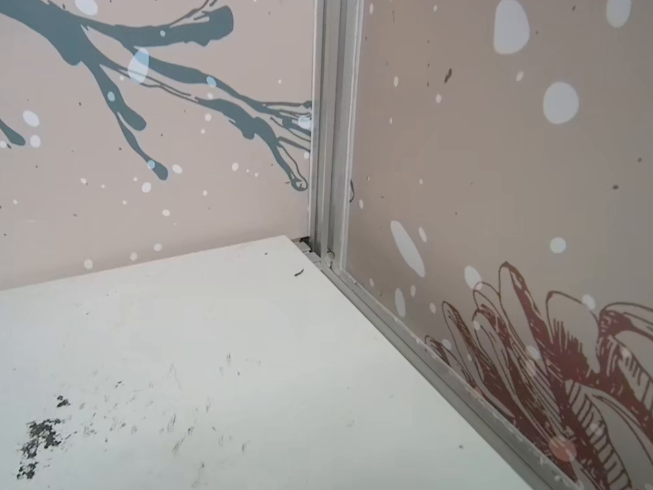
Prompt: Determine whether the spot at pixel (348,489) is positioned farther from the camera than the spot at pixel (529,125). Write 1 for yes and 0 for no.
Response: 0

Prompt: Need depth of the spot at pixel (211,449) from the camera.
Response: About 28.4 cm

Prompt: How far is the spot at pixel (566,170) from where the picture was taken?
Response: About 30.4 cm

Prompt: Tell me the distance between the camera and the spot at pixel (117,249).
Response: About 48.8 cm

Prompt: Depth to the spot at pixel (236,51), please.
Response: About 47.5 cm

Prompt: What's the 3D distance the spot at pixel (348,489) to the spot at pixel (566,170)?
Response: About 22.8 cm

